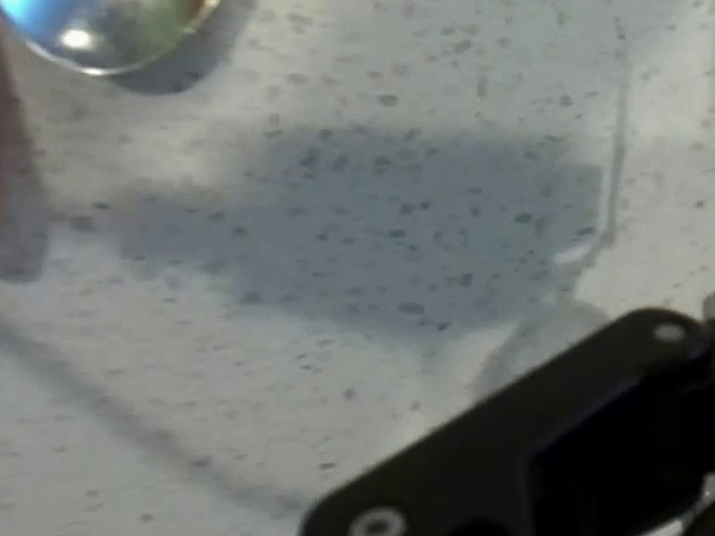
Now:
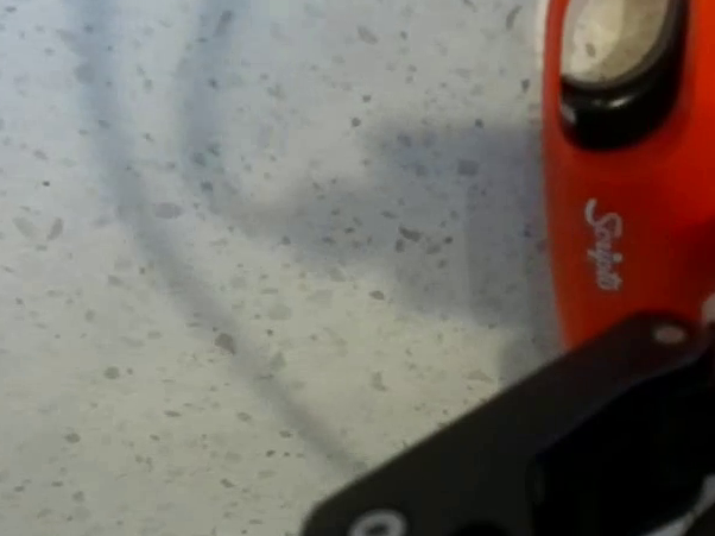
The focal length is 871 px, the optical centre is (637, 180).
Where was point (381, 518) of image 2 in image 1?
on the gripper
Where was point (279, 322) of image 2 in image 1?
out of view
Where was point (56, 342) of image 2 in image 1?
out of view
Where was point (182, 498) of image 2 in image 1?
out of view
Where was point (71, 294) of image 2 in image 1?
out of view
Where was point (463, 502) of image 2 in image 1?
on the gripper
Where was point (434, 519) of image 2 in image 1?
on the gripper
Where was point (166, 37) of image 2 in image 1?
out of view
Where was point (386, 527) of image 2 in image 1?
on the gripper
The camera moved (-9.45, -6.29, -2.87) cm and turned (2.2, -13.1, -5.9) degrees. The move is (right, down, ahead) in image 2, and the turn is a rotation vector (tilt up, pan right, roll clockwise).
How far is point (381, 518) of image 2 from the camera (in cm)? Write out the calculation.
In image 1: it moves with the camera, so can't triangulate
Depth: about 8.6 cm
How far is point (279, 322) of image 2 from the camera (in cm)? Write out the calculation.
In image 1: out of view, so can't triangulate
Depth: about 20.0 cm
